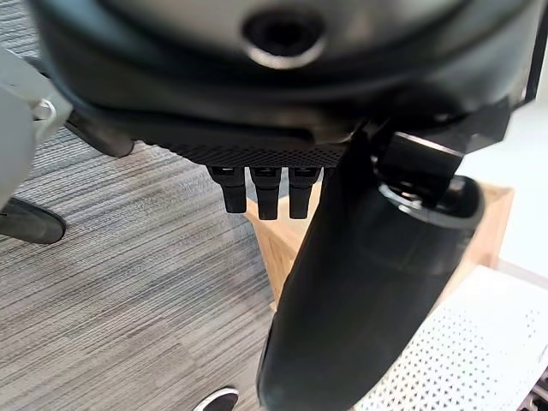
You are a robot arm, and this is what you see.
**Looking at this photo, what's the depth of the point at (54, 349)?
(A) 589 millimetres
(B) 341 millimetres**
(A)

**Does the point at (357, 338) or the point at (134, 307) sit farther from the camera?
(A) the point at (357, 338)
(B) the point at (134, 307)**
(B)

**is the point at (335, 19) further away than 29 millimetres from cam
(A) No
(B) Yes**
(B)

**Depth comparison between the point at (372, 63) and the point at (124, 176): which is farther?
(A) the point at (124, 176)
(B) the point at (372, 63)**
(A)

**Estimate depth: the point at (133, 202).
(A) 786 millimetres
(B) 559 millimetres
(C) 398 millimetres**
(B)

